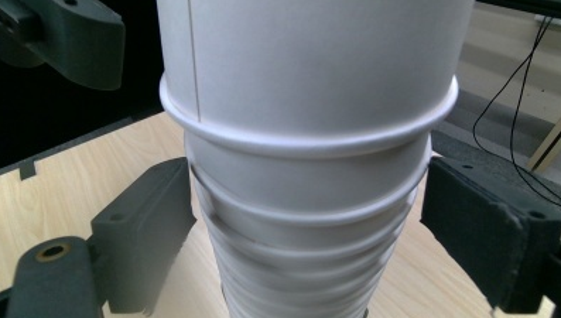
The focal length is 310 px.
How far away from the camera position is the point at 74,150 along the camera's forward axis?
0.519 meters

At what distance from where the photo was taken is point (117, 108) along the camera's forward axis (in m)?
0.853

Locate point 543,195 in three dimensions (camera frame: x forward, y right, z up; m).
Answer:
(1.216, 1.044, -0.146)

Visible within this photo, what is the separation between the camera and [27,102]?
0.703 metres

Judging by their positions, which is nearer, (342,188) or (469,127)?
(342,188)

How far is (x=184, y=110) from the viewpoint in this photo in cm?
6.8

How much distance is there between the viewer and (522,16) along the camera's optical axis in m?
1.049

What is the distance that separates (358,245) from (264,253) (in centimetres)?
2.4

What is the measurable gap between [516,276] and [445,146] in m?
1.557

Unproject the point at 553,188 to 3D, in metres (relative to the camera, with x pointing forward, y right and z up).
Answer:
(1.246, 1.109, -0.120)

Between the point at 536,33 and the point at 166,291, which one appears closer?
the point at 166,291

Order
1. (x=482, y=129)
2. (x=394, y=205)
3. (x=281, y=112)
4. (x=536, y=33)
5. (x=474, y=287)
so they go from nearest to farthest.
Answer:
(x=281, y=112) < (x=394, y=205) < (x=474, y=287) < (x=536, y=33) < (x=482, y=129)

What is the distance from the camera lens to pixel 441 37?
0.176 ft

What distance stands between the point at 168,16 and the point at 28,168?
57.8cm

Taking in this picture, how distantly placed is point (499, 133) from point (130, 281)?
1601 mm

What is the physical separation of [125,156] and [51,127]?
0.420 meters

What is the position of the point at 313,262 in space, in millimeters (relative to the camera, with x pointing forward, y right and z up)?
(81, 9, -27)

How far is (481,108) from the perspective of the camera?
1328 millimetres

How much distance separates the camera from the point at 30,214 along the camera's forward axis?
424 millimetres

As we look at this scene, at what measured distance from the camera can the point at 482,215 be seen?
74 mm

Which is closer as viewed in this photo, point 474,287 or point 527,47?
point 474,287

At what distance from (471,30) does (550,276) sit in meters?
1.429

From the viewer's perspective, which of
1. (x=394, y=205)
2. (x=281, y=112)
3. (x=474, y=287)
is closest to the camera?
(x=281, y=112)
